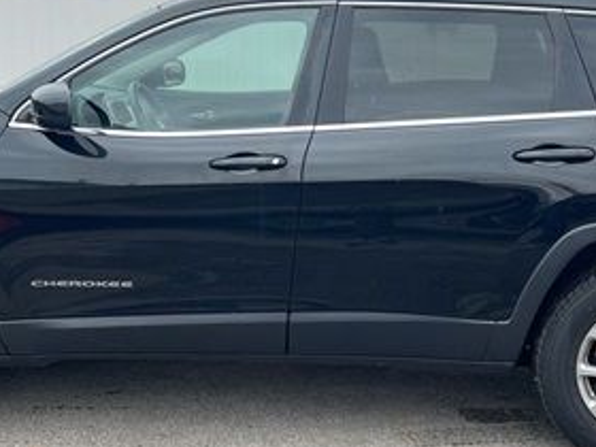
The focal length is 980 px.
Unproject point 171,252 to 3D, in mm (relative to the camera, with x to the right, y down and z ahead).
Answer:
(-466, 104, 3599)

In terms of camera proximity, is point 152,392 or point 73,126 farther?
point 152,392

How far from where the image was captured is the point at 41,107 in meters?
3.47

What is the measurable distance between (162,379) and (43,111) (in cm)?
153

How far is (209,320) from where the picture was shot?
367cm

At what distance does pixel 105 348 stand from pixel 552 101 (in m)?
1.91

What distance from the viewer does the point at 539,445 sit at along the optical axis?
3852 millimetres

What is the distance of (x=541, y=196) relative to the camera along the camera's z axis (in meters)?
3.46

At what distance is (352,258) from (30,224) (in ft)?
3.90

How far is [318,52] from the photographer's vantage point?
3.65 meters

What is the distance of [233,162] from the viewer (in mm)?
3525

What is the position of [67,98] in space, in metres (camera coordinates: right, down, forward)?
(-0.82, -0.44, 3.45)

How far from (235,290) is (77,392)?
3.77 ft

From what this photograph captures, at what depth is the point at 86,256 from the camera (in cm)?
363

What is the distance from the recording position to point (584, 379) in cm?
361

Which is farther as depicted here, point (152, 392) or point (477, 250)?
point (152, 392)

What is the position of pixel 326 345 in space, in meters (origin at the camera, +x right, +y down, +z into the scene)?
(0.11, 0.46, 3.68)

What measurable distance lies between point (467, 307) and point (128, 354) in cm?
129

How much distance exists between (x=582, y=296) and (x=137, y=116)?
1.80 metres

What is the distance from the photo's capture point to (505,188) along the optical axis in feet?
11.4
